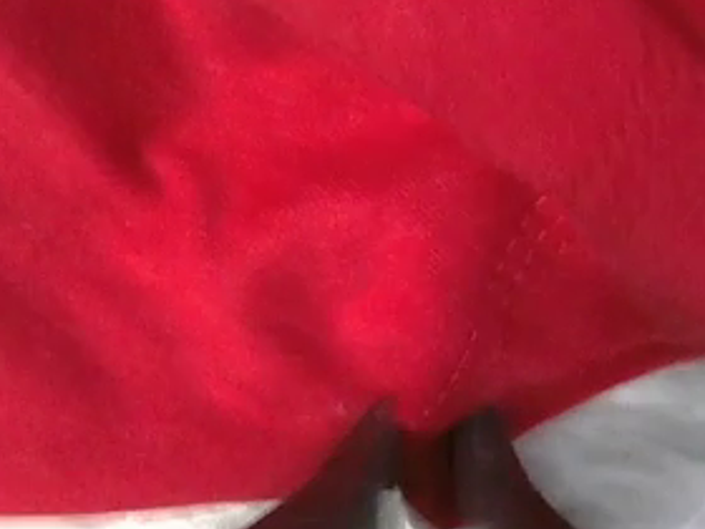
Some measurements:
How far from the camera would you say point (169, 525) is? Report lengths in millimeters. 168 millimeters
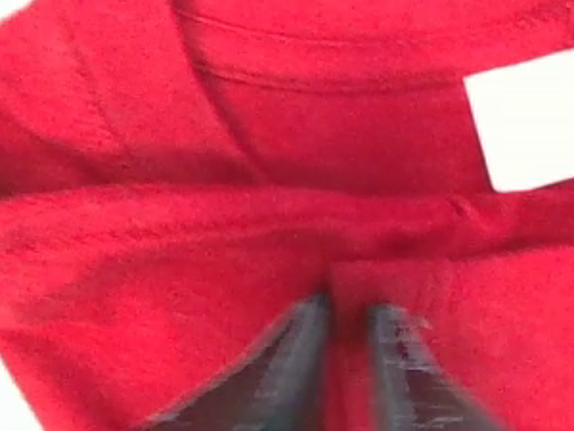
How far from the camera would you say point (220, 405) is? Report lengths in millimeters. 92 millimeters
